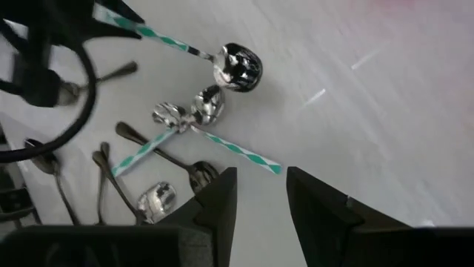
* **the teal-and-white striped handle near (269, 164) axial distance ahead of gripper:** 0.143 m
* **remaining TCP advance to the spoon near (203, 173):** 0.147 m
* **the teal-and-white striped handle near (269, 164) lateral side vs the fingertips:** right
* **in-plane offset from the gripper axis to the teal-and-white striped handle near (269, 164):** 0.024 m right, 0.069 m down
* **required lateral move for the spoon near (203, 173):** left
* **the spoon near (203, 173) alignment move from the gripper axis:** 0.051 m left, 0.082 m down
